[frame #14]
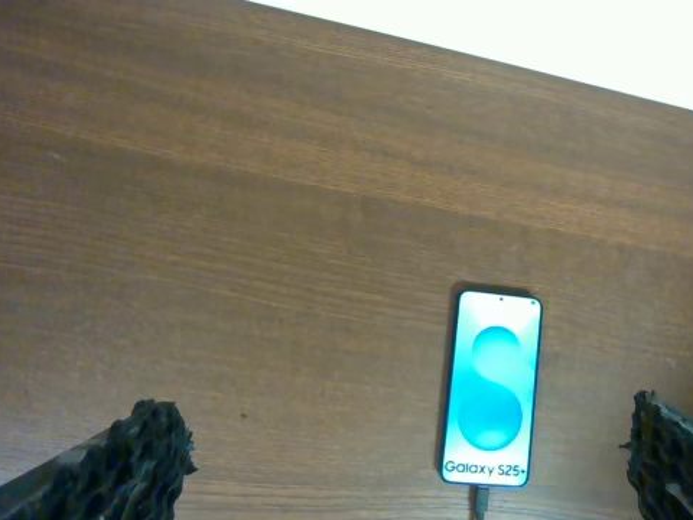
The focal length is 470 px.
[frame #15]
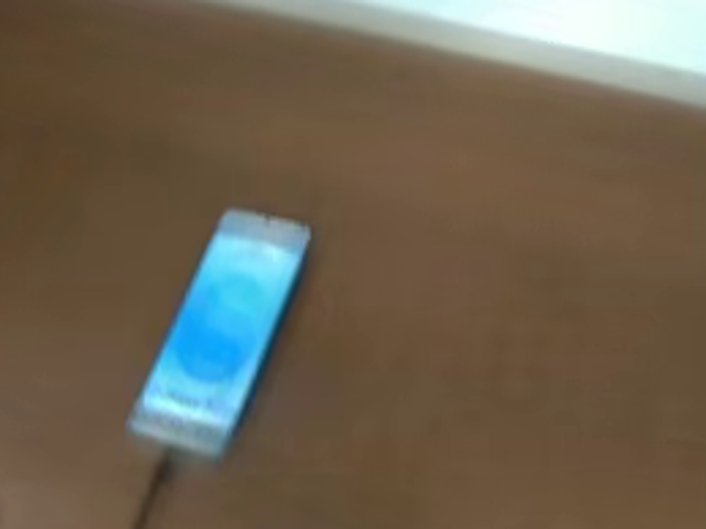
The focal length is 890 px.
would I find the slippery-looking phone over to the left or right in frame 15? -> Left.
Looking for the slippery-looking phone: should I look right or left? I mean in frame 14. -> Right.
